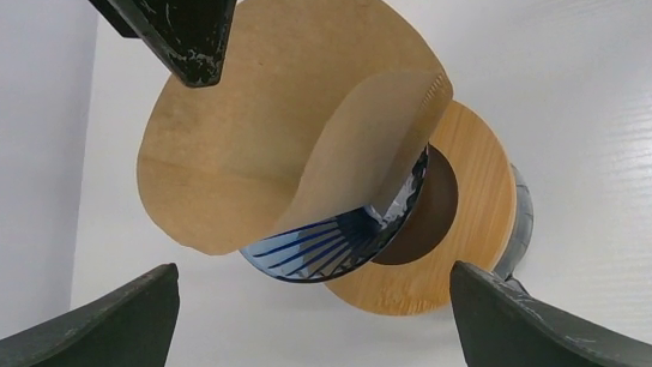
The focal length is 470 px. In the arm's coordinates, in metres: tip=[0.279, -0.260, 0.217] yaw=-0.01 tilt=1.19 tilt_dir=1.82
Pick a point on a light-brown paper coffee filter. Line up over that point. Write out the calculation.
Light-brown paper coffee filter: at (228, 148)
Going straight down, the gripper lands at: (426, 293)
Error right in the picture: about -0.045 m
Error up in the picture: about 0.055 m
Picture right, in the arm's axes = (cos(yaw), sin(yaw)) = (cos(-0.01), sin(-0.01)) = (1.000, -0.010)
Picture up, in the arm's axes = (-sin(yaw), cos(yaw)) = (0.010, 1.000)
Move = error right * picture right + error up * picture up = -0.045 * (1.000, -0.010) + 0.055 * (0.010, 1.000) = (-0.044, 0.055) m
Target = tip + move = (0.279, -0.260) + (-0.044, 0.055) = (0.235, -0.205) m
Distance to move = sqrt((-0.044)^2 + 0.055^2) = 0.070 m
Already lined up (within 0.02 m)? 0.070 >= 0.02, so no
